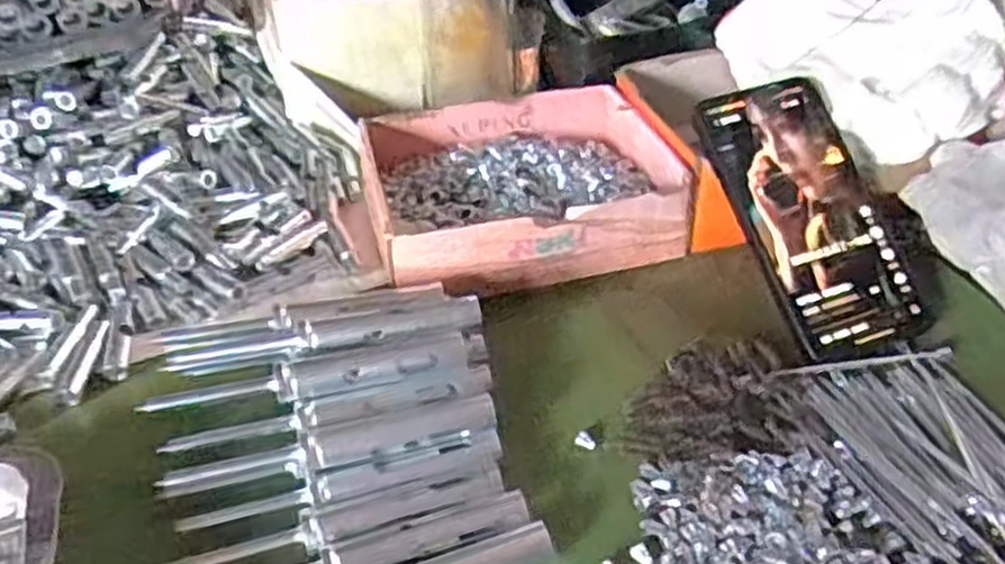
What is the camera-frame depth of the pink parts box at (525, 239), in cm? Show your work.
Edges: (368, 217), (687, 168)
Physical span across the view ≈ 19.1 cm
Apparent span = sqrt((687 - 368)^2 + (217 - 168)^2) = 323 px
Focal length ≈ 860 px
Distance = focal length * physical span / apparent span = 860 * 19.1 / 323 = 50.9 cm
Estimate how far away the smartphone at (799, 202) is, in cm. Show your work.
Edges: (759, 86), (888, 347)
Physical span across the view ≈ 15.6 cm
Apparent span = sqrt((888 - 759)^2 + (347 - 86)^2) = 291 px
Distance = focal length * physical span / apparent span = 860 * 15.6 / 291 = 46.1 cm
